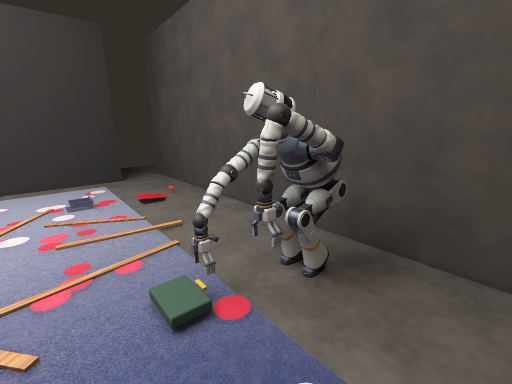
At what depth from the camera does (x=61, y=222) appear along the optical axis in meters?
2.237

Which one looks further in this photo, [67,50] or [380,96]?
[67,50]

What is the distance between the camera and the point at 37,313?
1.123m

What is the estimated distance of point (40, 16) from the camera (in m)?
3.168

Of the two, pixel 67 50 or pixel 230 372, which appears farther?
pixel 67 50

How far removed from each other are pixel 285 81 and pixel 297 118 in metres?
1.284

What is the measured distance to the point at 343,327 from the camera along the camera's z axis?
3.387 ft

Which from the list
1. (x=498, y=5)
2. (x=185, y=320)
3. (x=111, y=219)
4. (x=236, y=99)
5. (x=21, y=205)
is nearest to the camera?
(x=185, y=320)

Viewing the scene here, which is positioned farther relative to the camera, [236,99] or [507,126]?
[236,99]

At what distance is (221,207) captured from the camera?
2.627 meters

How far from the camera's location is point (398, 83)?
1.437m

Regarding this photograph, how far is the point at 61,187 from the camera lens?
3598 mm

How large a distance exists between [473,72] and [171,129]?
11.853ft

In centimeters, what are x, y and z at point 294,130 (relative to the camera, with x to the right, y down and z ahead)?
(14.1, -22.6, 95.1)

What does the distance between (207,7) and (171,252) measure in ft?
8.350

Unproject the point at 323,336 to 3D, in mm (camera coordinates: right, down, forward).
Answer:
(258, 552, 990)

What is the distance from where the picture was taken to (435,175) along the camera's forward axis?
1.373m

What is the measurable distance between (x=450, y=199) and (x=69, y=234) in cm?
252.3

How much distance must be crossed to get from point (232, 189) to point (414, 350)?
2239 mm

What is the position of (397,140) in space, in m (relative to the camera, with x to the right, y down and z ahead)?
(0.813, -0.296, 1.490)

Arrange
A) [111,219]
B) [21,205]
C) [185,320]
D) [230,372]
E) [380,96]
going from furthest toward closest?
1. [21,205]
2. [111,219]
3. [380,96]
4. [185,320]
5. [230,372]

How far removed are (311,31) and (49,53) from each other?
11.155 ft

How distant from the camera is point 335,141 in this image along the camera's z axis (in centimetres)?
104.6
